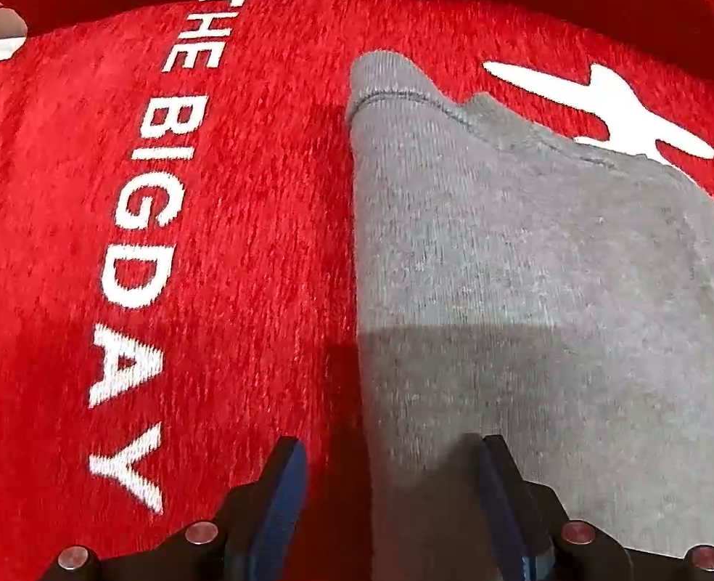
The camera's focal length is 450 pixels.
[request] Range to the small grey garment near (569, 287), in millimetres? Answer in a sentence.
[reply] The estimated depth of the small grey garment near (569, 287) from the camera is 141 mm.
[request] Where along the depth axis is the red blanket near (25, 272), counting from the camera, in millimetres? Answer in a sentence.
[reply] The camera sees the red blanket near (25, 272) at a depth of 168 mm.
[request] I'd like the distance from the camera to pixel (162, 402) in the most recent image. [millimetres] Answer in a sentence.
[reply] Along the camera's viewing axis, pixel (162, 402) in the most recent image is 156 mm out.
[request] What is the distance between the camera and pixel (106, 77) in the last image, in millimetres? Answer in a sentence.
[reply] Measured from the camera, pixel (106, 77) in the last image is 203 mm away.
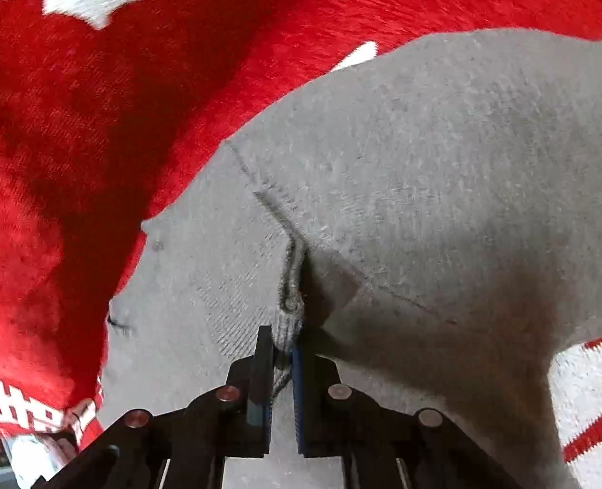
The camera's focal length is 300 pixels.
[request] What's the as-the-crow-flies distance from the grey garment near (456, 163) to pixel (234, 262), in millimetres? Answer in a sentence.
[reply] The 3D distance between the grey garment near (456, 163) and pixel (234, 262) comes to 121 mm.
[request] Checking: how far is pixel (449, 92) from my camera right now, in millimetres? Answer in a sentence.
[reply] From where the picture was taken, pixel (449, 92) is about 99 mm away.
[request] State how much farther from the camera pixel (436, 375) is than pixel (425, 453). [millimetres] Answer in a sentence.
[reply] Compared with pixel (425, 453), pixel (436, 375) is farther from the lens by 40 mm.
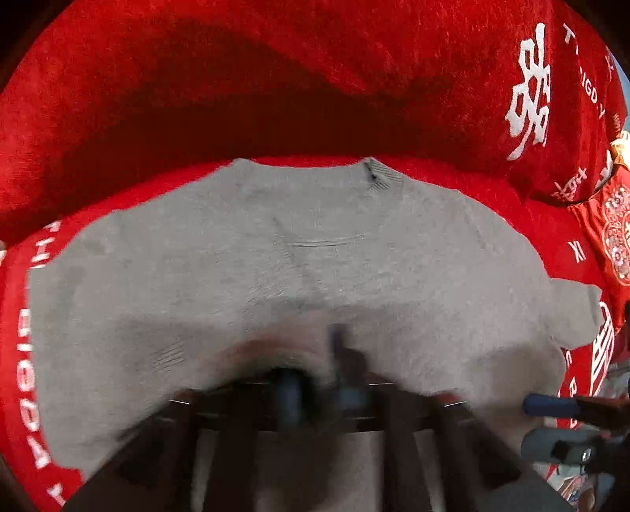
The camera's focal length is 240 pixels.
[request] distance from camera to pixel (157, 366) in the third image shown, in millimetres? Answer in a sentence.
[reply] Seen from the camera, pixel (157, 366) in the third image shown lies at a depth of 87 mm.
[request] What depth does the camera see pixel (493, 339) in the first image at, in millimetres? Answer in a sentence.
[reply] Pixel (493, 339) in the first image has a depth from the camera of 128 mm.
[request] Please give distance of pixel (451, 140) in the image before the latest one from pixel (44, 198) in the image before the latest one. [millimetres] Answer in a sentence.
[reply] Measured in 3D, the distance from pixel (451, 140) in the image before the latest one to pixel (44, 198) in the image before the latest one is 273 mm.
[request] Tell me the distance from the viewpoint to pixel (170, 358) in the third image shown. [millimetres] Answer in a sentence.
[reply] Along the camera's viewing axis, pixel (170, 358) in the third image shown is 90 mm out.
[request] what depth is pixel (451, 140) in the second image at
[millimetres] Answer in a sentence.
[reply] Relative to the camera, pixel (451, 140) in the second image sits at a depth of 98 mm.
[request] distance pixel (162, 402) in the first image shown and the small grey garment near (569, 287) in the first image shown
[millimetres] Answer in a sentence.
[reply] The actual distance between pixel (162, 402) in the first image shown and the small grey garment near (569, 287) in the first image shown is close to 155 mm.
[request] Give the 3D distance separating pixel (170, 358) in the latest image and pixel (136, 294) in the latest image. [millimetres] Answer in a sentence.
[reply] The 3D distance between pixel (170, 358) in the latest image and pixel (136, 294) in the latest image comes to 42 mm.
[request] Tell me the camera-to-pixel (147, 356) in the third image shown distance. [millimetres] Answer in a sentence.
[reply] Pixel (147, 356) in the third image shown has a depth from the camera of 88 mm.
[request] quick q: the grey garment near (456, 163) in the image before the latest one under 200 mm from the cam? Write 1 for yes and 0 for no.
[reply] 1
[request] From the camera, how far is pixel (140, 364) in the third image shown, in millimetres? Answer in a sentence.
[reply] Relative to the camera, pixel (140, 364) in the third image shown sits at a depth of 86 mm.
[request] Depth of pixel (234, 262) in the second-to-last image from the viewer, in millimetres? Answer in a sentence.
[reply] Looking through the camera, pixel (234, 262) in the second-to-last image is about 160 mm away.
